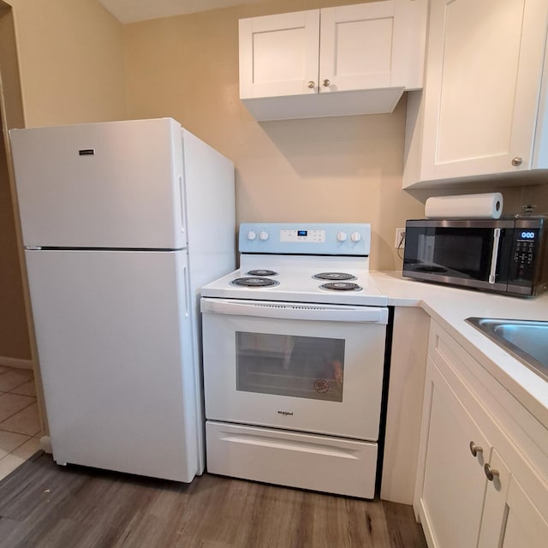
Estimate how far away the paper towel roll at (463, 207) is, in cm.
140.8
